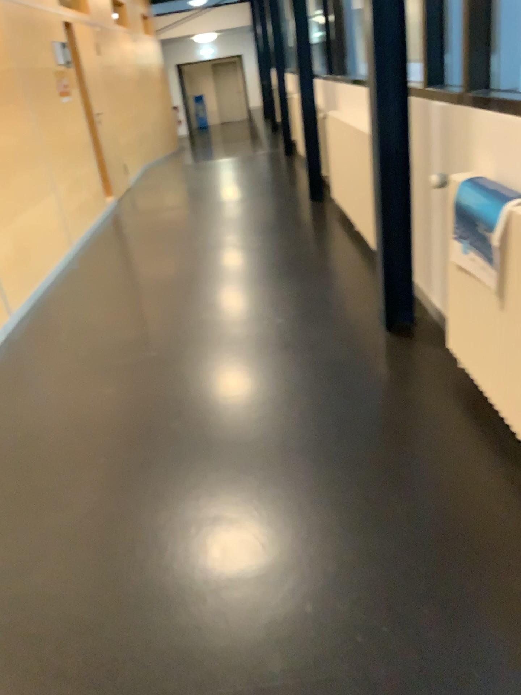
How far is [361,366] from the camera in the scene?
2742 mm

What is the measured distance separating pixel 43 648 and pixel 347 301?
95.3 inches

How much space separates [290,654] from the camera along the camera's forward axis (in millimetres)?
1467

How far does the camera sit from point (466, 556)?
1669mm

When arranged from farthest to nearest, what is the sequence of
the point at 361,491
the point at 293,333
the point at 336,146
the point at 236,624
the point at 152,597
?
the point at 336,146, the point at 293,333, the point at 361,491, the point at 152,597, the point at 236,624

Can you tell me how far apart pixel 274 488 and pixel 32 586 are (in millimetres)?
825

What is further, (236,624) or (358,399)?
(358,399)

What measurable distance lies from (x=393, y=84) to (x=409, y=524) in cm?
183

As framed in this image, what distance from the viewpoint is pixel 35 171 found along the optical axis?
14.5ft

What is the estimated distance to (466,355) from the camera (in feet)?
7.98

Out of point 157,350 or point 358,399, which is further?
point 157,350

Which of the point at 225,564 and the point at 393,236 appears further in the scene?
the point at 393,236

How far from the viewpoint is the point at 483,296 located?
215 cm

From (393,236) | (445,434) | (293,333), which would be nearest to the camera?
(445,434)

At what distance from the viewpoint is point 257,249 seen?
4648 mm

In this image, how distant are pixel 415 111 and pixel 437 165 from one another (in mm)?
262

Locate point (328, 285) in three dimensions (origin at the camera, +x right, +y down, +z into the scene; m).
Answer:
(0.44, -0.35, 3.74)

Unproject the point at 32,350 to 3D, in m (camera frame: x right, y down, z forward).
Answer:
(-1.35, 0.06, 3.47)

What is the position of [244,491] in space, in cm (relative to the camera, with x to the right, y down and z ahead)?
(-5, 53, 206)

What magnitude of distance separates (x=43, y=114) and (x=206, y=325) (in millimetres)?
2558

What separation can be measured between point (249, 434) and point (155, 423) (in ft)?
1.48

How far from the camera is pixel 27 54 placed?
4.48 m

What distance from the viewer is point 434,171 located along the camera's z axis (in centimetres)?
266
